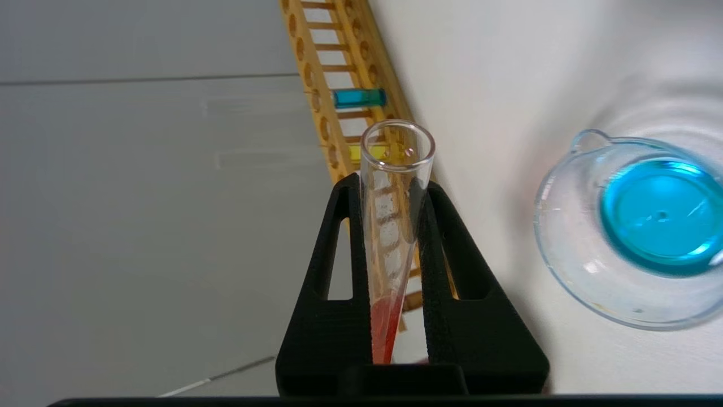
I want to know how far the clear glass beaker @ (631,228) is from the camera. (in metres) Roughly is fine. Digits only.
0.20
